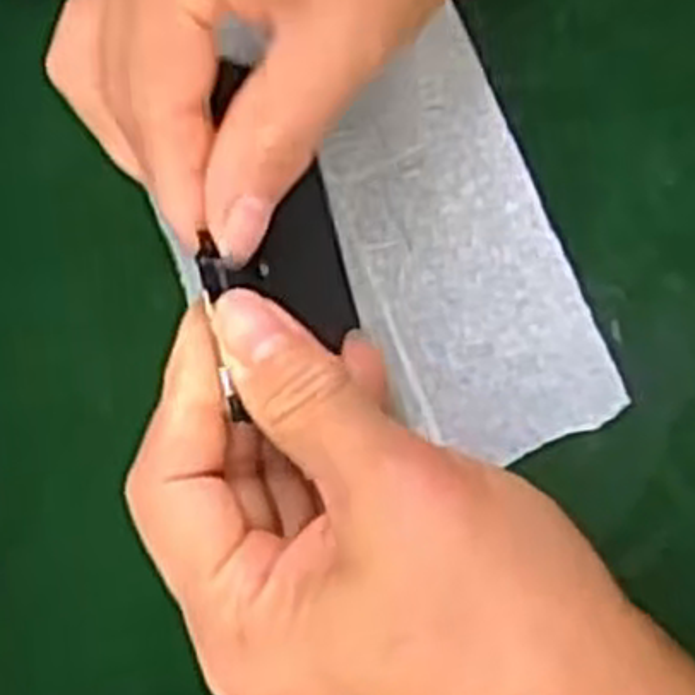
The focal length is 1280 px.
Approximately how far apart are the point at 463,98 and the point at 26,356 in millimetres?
140

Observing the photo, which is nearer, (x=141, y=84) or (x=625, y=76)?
(x=141, y=84)

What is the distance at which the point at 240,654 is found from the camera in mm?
261

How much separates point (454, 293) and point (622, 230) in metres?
0.047

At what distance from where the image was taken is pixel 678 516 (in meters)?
0.319

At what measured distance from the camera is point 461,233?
1.114 feet

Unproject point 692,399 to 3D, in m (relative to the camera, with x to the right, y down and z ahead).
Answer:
(0.087, 0.013, 0.319)

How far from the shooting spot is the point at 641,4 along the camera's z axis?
1.091 ft

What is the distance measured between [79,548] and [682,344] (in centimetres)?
16.5

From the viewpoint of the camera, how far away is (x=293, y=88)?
0.278m

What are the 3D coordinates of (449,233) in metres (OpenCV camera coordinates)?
(0.027, -0.030, 0.340)

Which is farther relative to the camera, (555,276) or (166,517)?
(555,276)

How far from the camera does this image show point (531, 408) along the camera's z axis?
0.330 m

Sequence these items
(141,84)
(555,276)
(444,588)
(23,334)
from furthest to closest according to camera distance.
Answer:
(23,334)
(555,276)
(141,84)
(444,588)

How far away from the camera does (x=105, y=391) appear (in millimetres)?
357

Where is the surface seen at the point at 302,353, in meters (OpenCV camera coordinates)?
(-0.009, 0.001, 0.278)

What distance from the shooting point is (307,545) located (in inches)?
10.47

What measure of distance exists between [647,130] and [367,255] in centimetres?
8.2

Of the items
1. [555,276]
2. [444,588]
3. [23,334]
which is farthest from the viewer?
[23,334]

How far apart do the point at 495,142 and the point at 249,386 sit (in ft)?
0.349

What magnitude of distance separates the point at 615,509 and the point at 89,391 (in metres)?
0.144

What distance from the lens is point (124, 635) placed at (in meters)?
0.343

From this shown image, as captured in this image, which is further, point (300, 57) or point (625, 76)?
point (625, 76)
